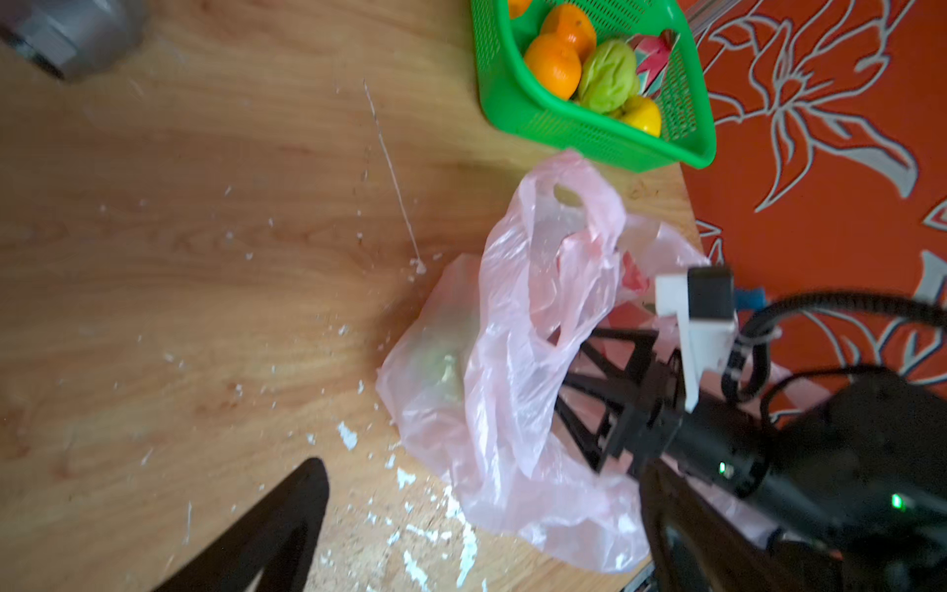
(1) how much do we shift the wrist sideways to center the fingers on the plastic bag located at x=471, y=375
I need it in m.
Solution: left by 0.003 m
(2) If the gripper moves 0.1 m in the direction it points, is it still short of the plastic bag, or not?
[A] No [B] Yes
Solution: A
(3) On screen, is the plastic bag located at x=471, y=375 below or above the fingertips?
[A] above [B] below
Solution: A
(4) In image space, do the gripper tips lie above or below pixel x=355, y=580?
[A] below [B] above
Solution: B
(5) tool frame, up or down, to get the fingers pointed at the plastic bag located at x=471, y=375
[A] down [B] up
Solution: A
